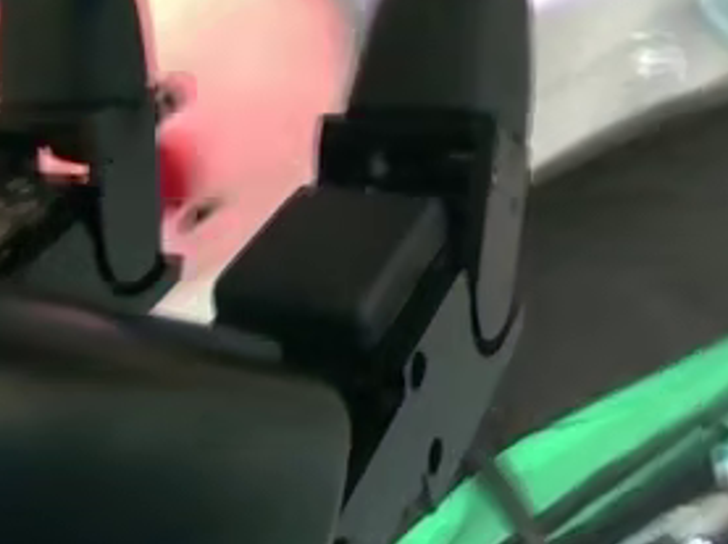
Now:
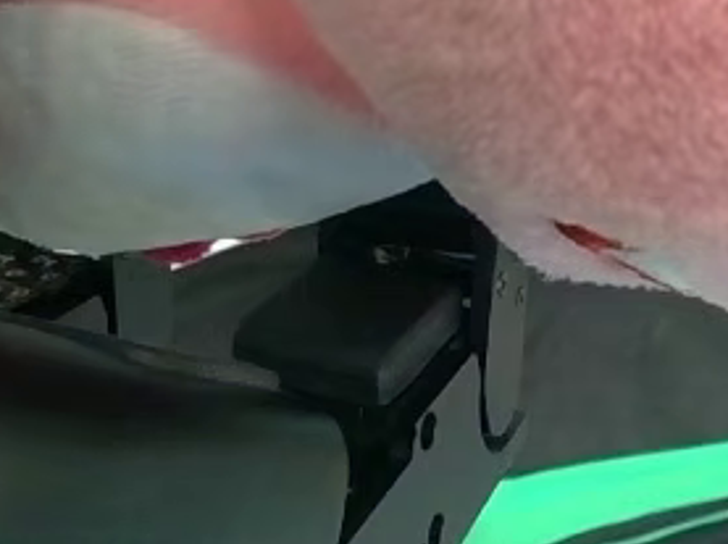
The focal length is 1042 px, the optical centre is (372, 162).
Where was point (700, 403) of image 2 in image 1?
[658, 336]
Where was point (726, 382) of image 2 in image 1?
[672, 315]
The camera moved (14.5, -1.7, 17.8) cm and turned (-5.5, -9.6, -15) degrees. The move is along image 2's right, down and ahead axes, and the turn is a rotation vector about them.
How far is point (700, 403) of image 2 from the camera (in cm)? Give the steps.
Match in image 1: (658, 336)
Lens distortion: small
Without the rotation = (658, 336) rotated by (5.5, 9.6, 15) degrees = (803, 337)
Disparity in x = 803 - 700 = 103 px
Pixels from centre = 803 - 372 = 431 px
Depth = (focal length * move right - pixels from centre * move ahead) / disparity = (1042 * 14.5 - 431 * 17.8) / 103 = (15109 - 7671.8) / 103 = 7437.2 / 103 = 72.2 cm
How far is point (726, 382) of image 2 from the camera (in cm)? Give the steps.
Match in image 1: (672, 315)
Lens distortion: small
Without the rotation = (672, 315) rotated by (5.5, 9.6, 15) degrees = (824, 320)
Disparity in x = 824 - 726 = 98 px
Pixels from centre = 824 - 372 = 452 px
Depth = (focal length * move right - pixels from centre * move ahead) / disparity = (1042 * 14.5 - 452 * 17.8) / 98 = (15109 - 8045.6) / 98 = 7063.4 / 98 = 72.1 cm
